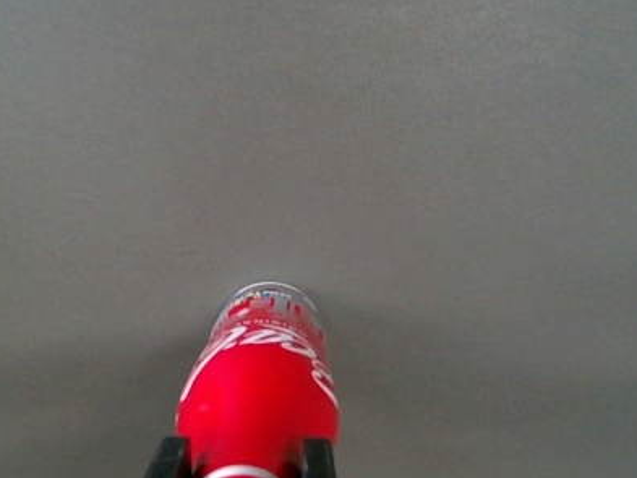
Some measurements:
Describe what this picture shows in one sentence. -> A red Coca-Cola can with white script lettering sits between two dark gripper tips at the bottom of the view, against a plain grey surface.
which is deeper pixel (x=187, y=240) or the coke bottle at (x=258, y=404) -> pixel (x=187, y=240)
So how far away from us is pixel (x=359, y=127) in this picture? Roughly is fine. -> about 28 centimetres
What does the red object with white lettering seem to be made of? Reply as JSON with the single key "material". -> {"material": "metal"}
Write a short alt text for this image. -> A red Coca-Cola can between dark gripper tips on a plain grey surface.
